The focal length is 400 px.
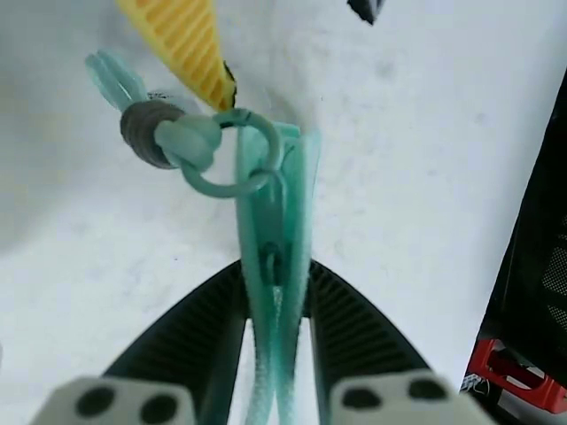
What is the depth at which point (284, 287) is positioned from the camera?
0.426 feet

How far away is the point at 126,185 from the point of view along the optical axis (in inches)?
8.19

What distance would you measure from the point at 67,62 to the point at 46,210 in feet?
0.228

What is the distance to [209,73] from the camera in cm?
10.9

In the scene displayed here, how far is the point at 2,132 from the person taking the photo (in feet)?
0.568

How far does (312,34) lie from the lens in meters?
0.247

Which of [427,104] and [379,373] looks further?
[427,104]

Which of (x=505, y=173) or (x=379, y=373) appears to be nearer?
(x=379, y=373)

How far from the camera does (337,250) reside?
1.011 feet

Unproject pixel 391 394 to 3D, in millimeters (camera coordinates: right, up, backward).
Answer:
(19, -35, -77)

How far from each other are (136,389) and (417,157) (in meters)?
0.299

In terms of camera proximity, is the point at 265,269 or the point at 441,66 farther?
the point at 441,66

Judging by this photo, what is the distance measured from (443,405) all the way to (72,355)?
20.5 centimetres

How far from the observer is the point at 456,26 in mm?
318

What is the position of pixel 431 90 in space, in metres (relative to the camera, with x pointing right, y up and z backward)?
(0.112, 0.098, -0.321)

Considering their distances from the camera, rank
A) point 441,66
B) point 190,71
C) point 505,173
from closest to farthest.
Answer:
point 190,71 → point 441,66 → point 505,173

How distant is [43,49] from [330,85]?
0.162 metres

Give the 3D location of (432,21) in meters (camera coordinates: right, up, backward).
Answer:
(0.106, 0.144, -0.302)

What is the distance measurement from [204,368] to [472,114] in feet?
1.144

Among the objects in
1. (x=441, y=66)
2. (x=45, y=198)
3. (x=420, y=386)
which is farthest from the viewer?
(x=441, y=66)

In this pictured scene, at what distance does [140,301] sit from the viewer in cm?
22.7

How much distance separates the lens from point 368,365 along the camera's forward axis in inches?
3.56

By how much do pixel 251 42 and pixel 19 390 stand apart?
8.72 inches
